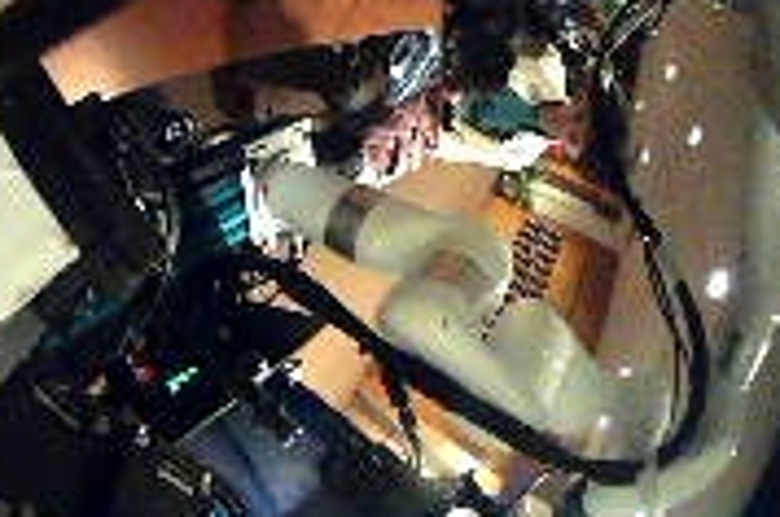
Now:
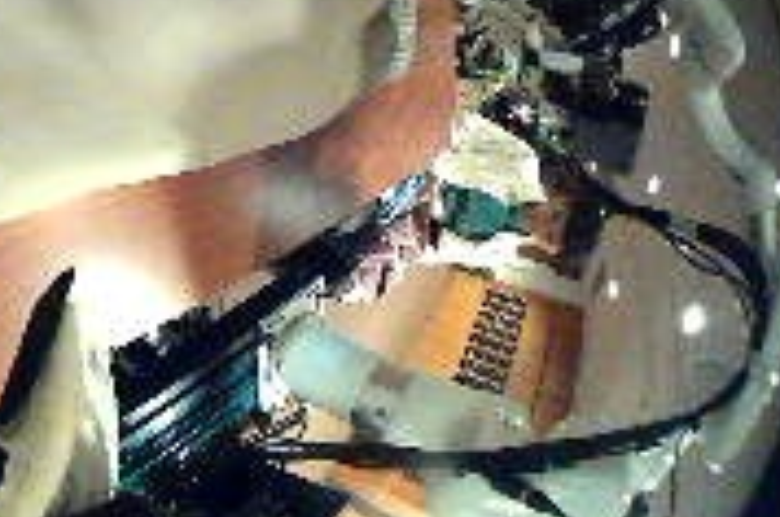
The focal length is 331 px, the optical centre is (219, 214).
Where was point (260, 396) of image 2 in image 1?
[251, 228]
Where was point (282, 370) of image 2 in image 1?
[268, 199]
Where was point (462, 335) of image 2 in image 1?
hidden
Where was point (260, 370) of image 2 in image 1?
[248, 197]
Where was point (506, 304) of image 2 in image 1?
[541, 237]
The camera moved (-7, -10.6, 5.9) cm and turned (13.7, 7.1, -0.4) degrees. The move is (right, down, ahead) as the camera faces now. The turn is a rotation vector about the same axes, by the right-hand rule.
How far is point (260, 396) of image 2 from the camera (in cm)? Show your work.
In image 1: (251, 228)
Lens distortion: too large to triangulate
Depth ≈ 39.1 cm
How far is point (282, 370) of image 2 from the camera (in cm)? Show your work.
In image 1: (268, 199)
Lens distortion: too large to triangulate
Depth ≈ 38.5 cm
